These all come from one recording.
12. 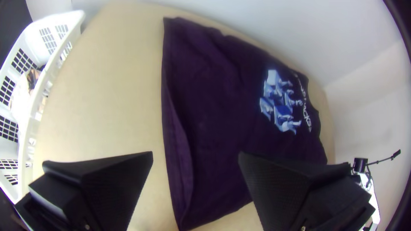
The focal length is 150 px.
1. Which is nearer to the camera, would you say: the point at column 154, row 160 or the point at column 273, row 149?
the point at column 154, row 160
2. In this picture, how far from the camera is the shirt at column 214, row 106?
32.3 cm
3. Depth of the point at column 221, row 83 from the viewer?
33.3 cm
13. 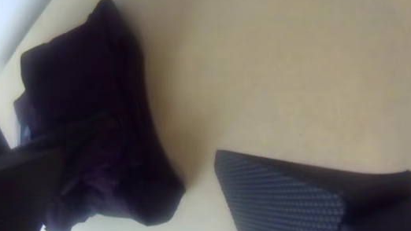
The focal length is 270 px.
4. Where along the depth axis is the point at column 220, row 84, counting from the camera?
23.2 cm
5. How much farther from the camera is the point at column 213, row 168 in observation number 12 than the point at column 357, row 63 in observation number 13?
10.8 cm
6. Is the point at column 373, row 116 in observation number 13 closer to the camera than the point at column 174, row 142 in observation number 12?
yes
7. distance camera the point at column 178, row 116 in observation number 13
25.7 cm
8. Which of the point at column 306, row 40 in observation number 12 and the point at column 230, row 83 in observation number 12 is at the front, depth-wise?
the point at column 230, row 83 in observation number 12
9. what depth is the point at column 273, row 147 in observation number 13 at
21.6 cm
